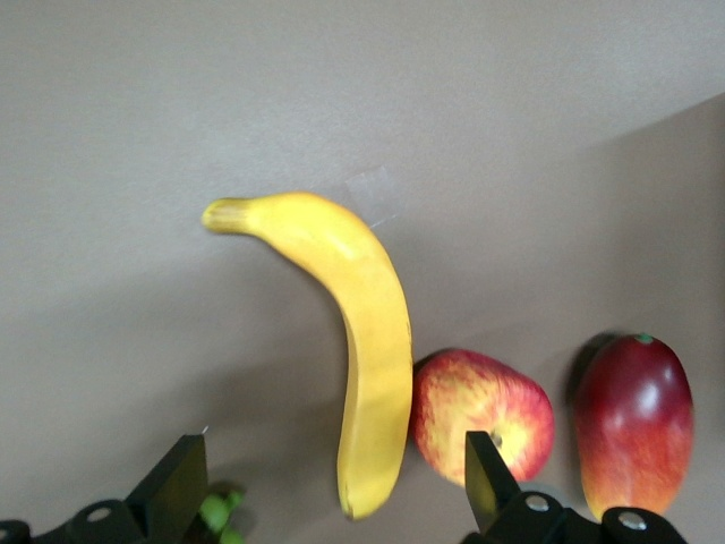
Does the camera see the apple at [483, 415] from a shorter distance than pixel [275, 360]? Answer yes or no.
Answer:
yes
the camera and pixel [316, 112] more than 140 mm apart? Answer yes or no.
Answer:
yes
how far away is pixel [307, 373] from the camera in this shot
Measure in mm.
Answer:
257 mm
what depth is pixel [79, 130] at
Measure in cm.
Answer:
21.7 cm
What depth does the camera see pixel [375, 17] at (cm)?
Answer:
24.1 cm
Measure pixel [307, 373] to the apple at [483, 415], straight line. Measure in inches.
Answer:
4.0 in
